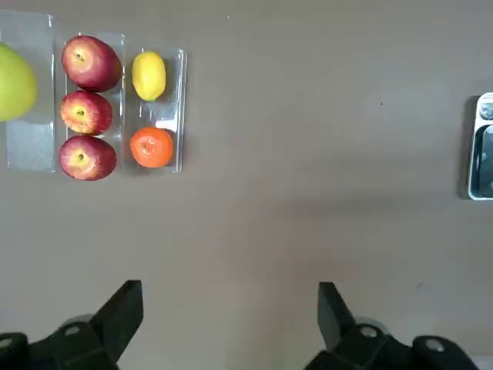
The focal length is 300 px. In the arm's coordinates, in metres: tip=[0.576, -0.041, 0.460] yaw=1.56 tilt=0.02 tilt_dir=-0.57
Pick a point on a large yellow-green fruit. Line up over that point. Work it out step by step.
Large yellow-green fruit: pixel (18, 79)
Where the gripper would land: (250, 181)
Offset right in the image ≈ -0.306 m
Offset up in the image ≈ 0.163 m
Image right, in the arm's axes = (cos(yaw), sin(yaw)) = (cos(1.56), sin(1.56)) = (0.011, 1.000)
Image up, in the arm's axes = (-sin(yaw), cos(yaw)) = (-1.000, 0.011)
Move = offset right × image right + offset up × image up = -0.306 × (0.011, 1.000) + 0.163 × (-1.000, 0.011) = (-0.166, -0.304) m
New position = tip + move = (0.576, -0.041) + (-0.166, -0.304) = (0.410, -0.345) m
Distance to move = √((-0.166)² + (-0.304)²) = 0.346 m
Lined up before moving (within 0.02 m)? 0.346 ≥ 0.02, so no
